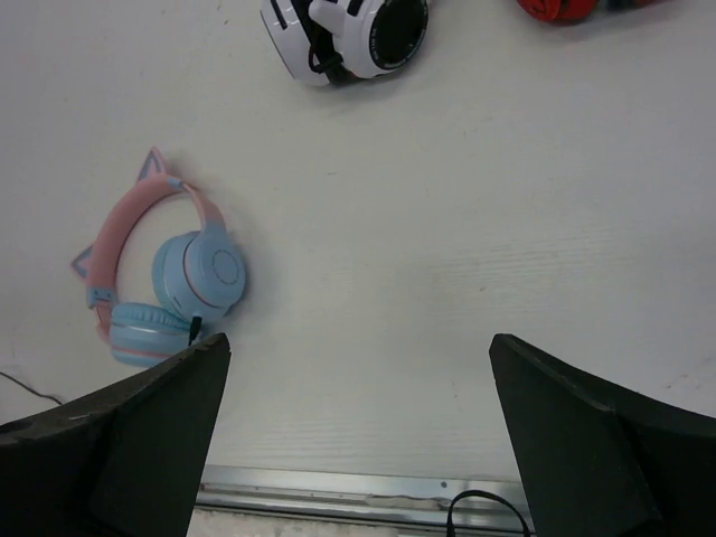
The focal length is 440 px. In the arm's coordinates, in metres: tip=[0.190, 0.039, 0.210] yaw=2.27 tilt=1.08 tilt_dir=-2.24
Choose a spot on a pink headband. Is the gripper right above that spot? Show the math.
Pink headband: at (95, 265)
Going straight down, the gripper lands at: (459, 353)
Gap right in the picture ≈ -0.385 m
Gap up in the picture ≈ 0.100 m
Picture right, in the arm's axes = (cos(yaw), sin(yaw)) = (cos(2.27), sin(2.27)) = (-0.644, 0.765)
Picture up, in the arm's axes = (-sin(yaw), cos(yaw)) = (-0.765, -0.644)
Move = gap right × picture right + gap up × picture up = -0.385 × (-0.644, 0.765) + 0.100 × (-0.765, -0.644) = (0.171, -0.359) m
New position = tip + move = (0.190, 0.039) + (0.171, -0.359) = (0.361, -0.320) m
Distance to move = √(0.171² + (-0.359)²) = 0.398 m
Lined up (within 0.02 m)? 0.398 ≥ 0.02, so no
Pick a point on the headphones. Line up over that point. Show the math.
Headphones: at (197, 267)
Going straight down, the gripper lands at: (459, 353)
Gap right in the picture ≈ -0.207 m
Gap up in the picture ≈ 0.074 m
Picture right, in the arm's axes = (cos(yaw), sin(yaw)) = (cos(2.27), sin(2.27)) = (-0.644, 0.765)
Picture up, in the arm's axes = (-sin(yaw), cos(yaw)) = (-0.765, -0.644)
Move = gap right × picture right + gap up × picture up = -0.207 × (-0.644, 0.765) + 0.074 × (-0.765, -0.644) = (0.077, -0.206) m
New position = tip + move = (0.190, 0.039) + (0.077, -0.206) = (0.267, -0.167) m
Distance to move = √(0.077² + (-0.206)²) = 0.220 m
Already lined up (within 0.02 m)? 0.220 ≥ 0.02, so no
